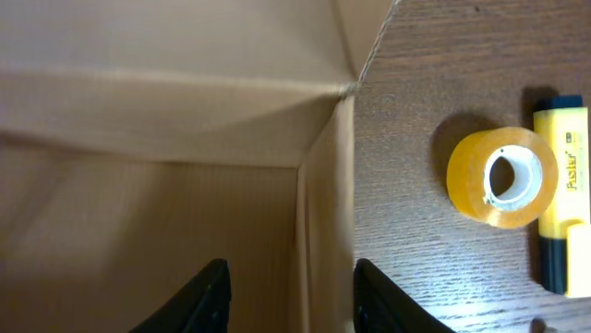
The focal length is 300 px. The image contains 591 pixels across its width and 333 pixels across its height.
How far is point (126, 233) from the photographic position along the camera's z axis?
0.552ft

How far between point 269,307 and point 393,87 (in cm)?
14.8

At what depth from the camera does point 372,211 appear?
179mm

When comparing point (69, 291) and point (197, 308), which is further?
point (69, 291)

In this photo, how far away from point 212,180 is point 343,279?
111 mm

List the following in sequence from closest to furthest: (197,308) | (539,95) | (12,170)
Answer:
(197,308), (12,170), (539,95)

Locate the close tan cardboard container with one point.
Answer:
(138, 110)

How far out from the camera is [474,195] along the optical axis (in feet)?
0.55

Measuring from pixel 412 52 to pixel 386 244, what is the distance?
11.7 cm

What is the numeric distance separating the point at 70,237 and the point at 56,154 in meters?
0.05

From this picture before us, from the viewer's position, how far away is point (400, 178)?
18.0 cm

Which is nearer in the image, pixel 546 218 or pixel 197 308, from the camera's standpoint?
pixel 197 308

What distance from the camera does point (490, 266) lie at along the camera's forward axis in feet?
0.60

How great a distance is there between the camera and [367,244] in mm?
179

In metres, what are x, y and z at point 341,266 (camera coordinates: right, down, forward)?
(0.012, 0.027, 0.082)

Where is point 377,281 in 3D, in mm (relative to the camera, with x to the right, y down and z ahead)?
(20, 29, 75)

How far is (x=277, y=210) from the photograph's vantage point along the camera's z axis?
17.4cm

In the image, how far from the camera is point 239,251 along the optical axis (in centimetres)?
17.2
